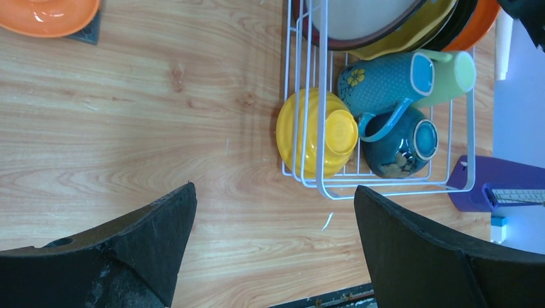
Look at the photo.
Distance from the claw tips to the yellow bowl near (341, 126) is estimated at 21.3 cm.
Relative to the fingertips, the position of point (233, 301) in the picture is lower.
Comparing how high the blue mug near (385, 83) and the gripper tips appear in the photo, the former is higher.
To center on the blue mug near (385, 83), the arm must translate right.
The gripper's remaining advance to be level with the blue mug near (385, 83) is 20.6 cm.
